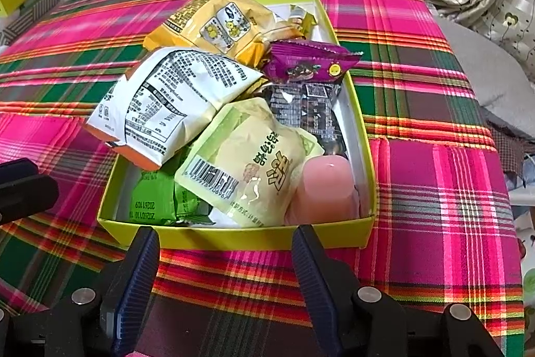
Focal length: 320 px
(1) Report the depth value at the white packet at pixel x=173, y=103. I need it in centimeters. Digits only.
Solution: 17.6
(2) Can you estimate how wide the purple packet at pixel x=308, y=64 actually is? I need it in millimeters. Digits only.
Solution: 29
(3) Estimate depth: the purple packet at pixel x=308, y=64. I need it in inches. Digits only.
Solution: 8.1
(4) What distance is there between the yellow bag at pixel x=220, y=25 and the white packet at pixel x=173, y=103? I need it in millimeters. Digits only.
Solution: 87
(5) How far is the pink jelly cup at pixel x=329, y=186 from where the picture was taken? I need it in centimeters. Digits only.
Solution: 14.3
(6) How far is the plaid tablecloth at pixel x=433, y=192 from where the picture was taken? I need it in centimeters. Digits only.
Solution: 17.2
